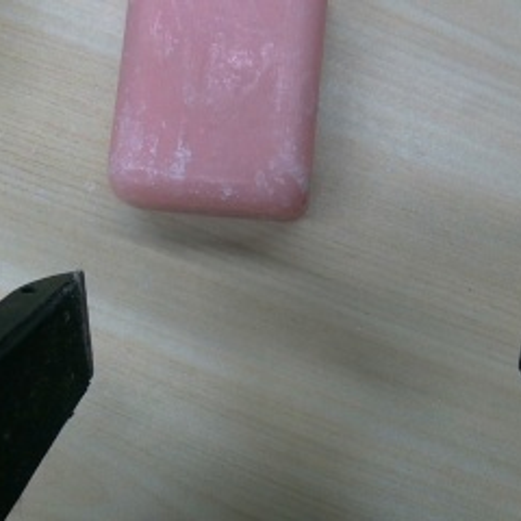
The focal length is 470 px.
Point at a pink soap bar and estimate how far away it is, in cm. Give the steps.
Pixel: (222, 59)
Edges: (118, 94), (315, 112)
Size in pixels = sqrt((315 - 118)^2 + (112 - 94)^2) = 198 px
Real size ≈ 5.0 cm
Distance = focal length * real size / size in pixels = 470 * 5.0 / 198 = 11.9 cm
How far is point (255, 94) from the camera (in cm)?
11.8
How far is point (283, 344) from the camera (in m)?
0.145
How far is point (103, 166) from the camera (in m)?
0.149
